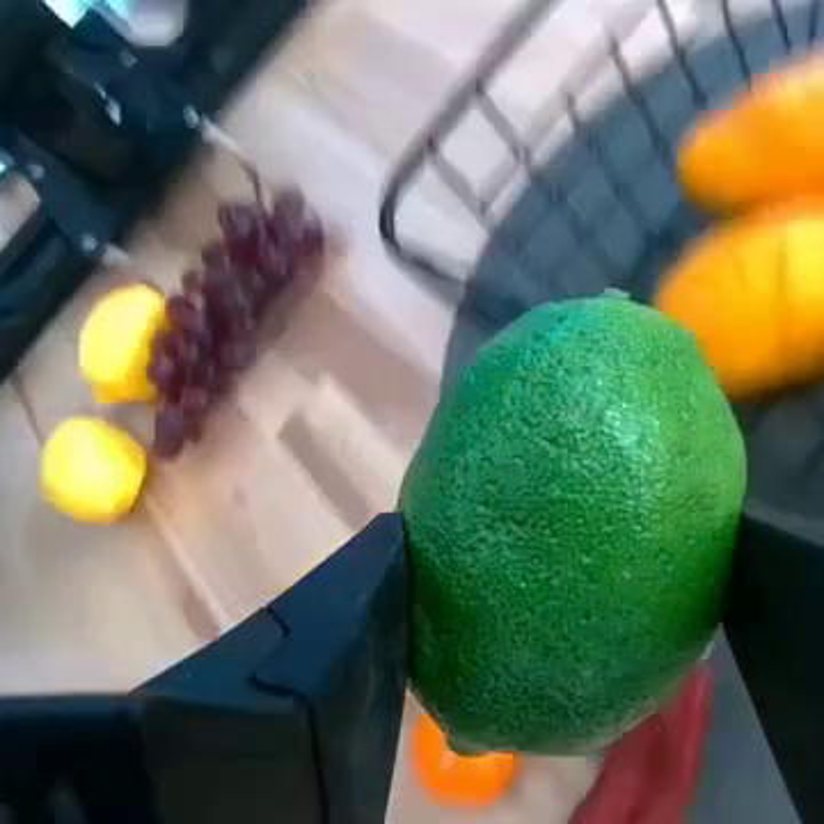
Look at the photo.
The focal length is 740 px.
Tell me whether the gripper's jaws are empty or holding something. The jaws are holding a green fruit.
Please tell me how long the green lime at [573, 525] is. I need it in inches. Approx. 2.4 inches
Can the hand, opened 4 inches, get around the green lime at [573, 525]? Return a boolean. True
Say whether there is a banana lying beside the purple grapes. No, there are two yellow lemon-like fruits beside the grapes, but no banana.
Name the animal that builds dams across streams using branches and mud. The beaver.
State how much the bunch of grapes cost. Can't tell from the photo.
